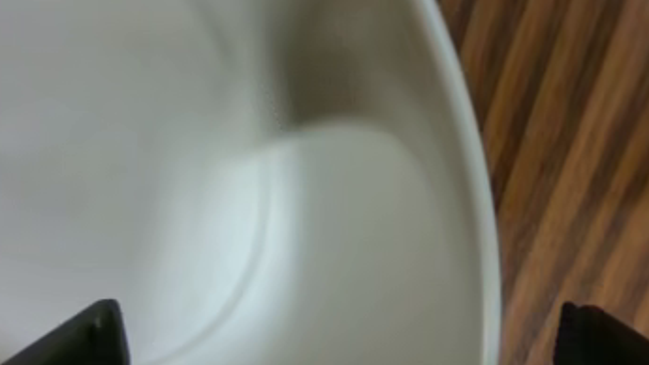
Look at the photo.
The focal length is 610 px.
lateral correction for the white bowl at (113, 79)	left
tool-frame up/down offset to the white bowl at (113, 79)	up by 2.6cm
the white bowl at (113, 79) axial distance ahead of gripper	3.8cm
